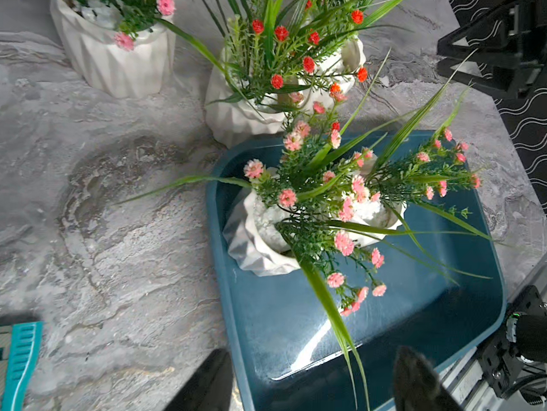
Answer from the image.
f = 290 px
Please estimate how far the teal utility knife at x=6, y=351 lies ahead of the gripper tips along its pointing axis. I need it in millimetres. Return JSON.

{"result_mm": 74}

Could you tell me how far to the left or right the teal utility knife at x=6, y=351 is from the fingers (millimetres)? Return JSON. Use signs: + is left.

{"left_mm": 215}

